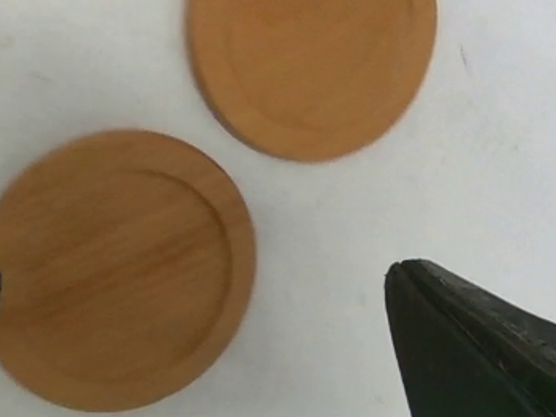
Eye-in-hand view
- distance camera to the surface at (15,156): 19.1 cm
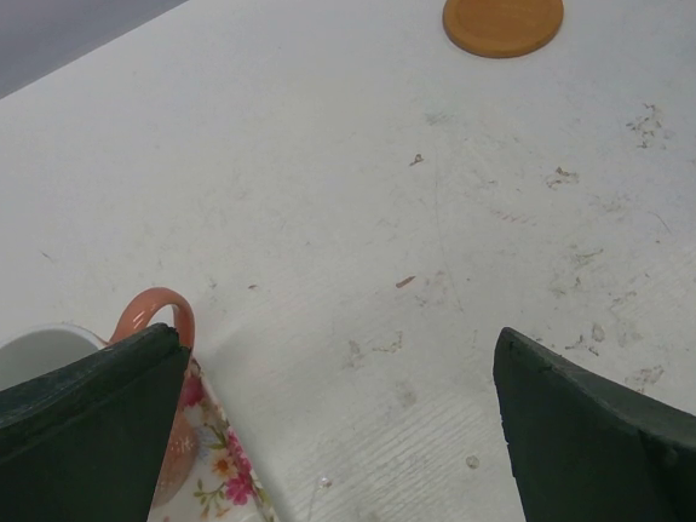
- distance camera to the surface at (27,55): 49.2 cm
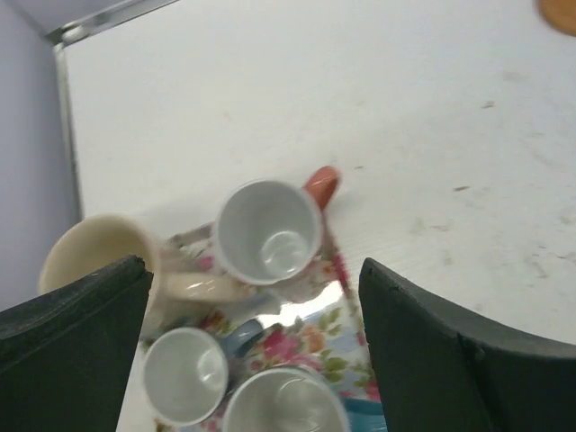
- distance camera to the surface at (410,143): 39.9 cm
